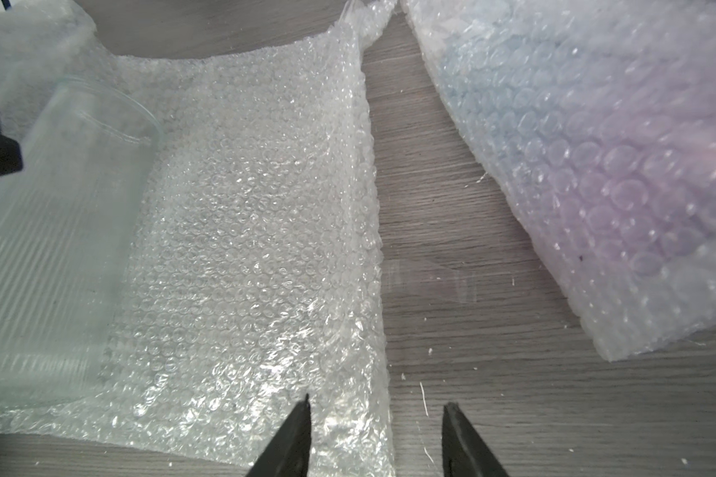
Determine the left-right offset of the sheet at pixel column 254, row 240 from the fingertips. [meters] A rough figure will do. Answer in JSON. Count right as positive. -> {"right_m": -0.09}
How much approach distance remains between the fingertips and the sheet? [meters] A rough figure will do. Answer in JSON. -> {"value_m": 0.13}
